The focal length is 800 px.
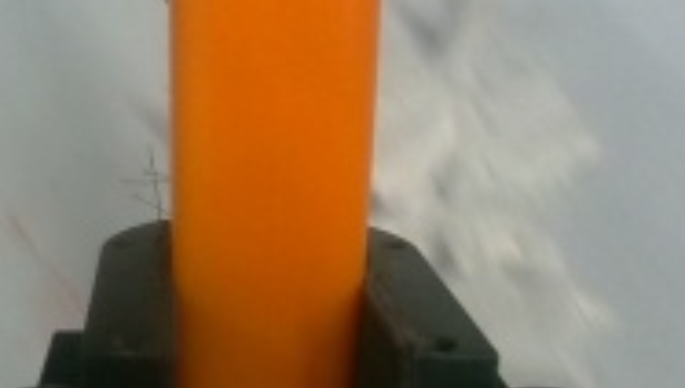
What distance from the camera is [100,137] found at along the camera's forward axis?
0.837 feet

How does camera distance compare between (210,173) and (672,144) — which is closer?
(210,173)

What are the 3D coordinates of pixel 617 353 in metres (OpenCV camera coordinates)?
(0.074, 0.045, 0.237)

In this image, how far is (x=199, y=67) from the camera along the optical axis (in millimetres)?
81

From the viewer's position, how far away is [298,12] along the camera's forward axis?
81mm

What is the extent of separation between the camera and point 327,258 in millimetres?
86

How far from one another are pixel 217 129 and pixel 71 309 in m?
0.171

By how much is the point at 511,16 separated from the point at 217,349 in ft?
0.709

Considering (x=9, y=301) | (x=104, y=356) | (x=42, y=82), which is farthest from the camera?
(x=42, y=82)

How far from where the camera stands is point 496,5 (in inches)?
10.99

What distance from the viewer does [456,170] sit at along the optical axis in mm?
255

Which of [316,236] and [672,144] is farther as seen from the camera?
[672,144]

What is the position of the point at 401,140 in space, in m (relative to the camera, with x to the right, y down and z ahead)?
(0.017, -0.016, 0.258)

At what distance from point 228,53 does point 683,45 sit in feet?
0.750

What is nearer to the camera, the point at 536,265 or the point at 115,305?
the point at 115,305

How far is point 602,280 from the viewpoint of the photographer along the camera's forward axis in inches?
9.65

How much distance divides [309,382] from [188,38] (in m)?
0.039

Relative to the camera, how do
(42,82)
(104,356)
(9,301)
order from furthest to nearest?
(42,82)
(9,301)
(104,356)

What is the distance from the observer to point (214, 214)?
83 millimetres

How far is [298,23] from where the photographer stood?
0.081 meters

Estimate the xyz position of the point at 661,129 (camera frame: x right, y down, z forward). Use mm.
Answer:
(93, -19, 265)

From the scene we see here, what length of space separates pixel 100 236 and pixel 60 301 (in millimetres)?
24

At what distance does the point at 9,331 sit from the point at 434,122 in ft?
0.483
